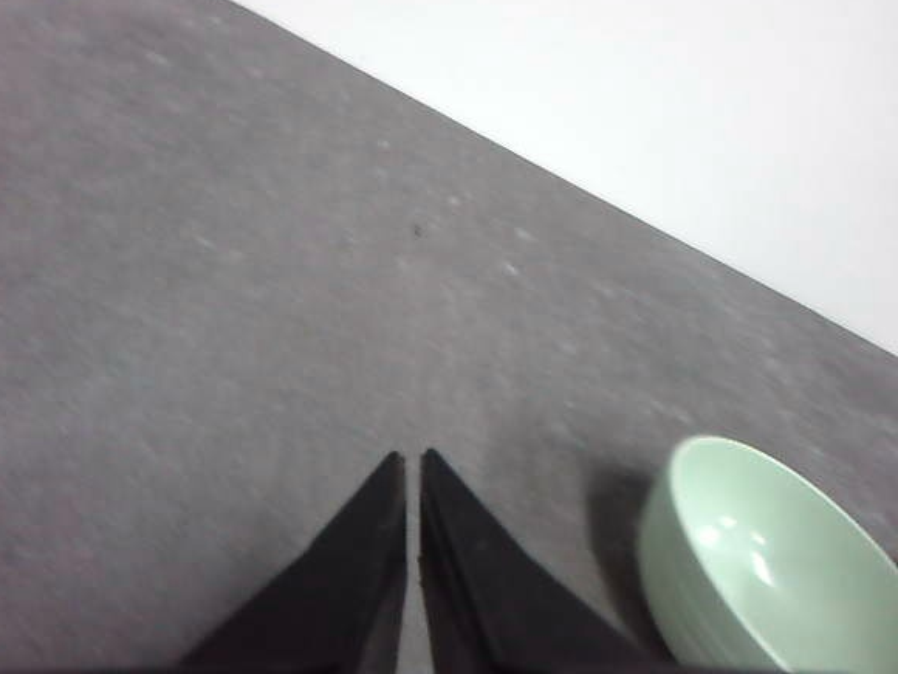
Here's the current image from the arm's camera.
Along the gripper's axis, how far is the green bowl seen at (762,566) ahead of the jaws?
171 millimetres
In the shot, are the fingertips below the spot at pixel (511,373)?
yes
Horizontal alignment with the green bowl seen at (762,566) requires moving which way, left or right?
right
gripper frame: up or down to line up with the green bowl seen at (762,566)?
down
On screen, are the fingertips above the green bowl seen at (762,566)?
yes
